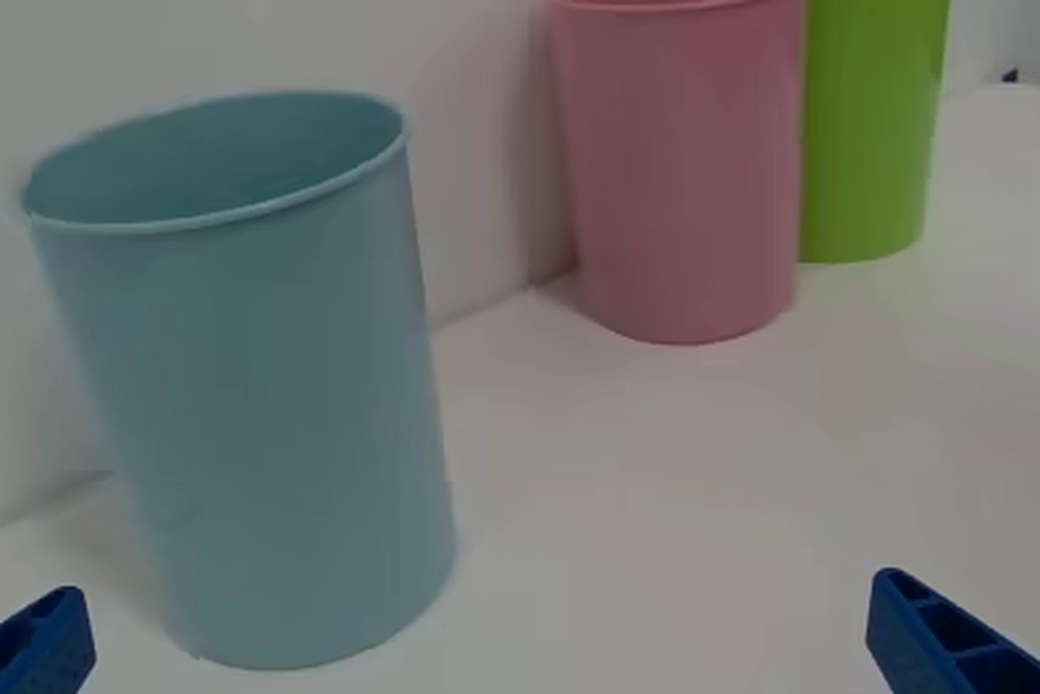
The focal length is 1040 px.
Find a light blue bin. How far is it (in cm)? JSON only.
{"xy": [253, 379], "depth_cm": 39.5}
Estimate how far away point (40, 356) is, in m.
0.582
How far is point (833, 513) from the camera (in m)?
0.521
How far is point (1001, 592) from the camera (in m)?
0.460
